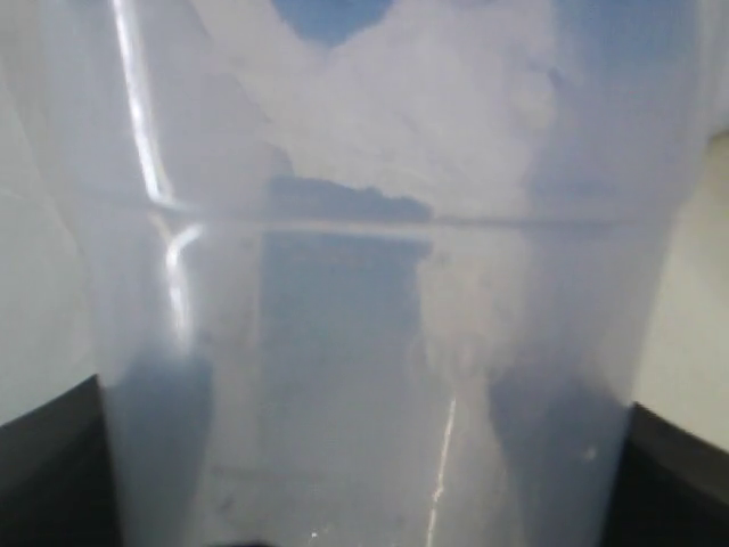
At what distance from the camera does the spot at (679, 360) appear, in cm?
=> 22.9 cm
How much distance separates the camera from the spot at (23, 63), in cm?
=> 40.8 cm
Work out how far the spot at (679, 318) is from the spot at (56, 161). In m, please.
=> 0.401 m
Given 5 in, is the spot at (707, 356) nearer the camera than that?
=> no
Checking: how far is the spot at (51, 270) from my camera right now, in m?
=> 0.398 m
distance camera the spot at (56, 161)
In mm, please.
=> 408 mm
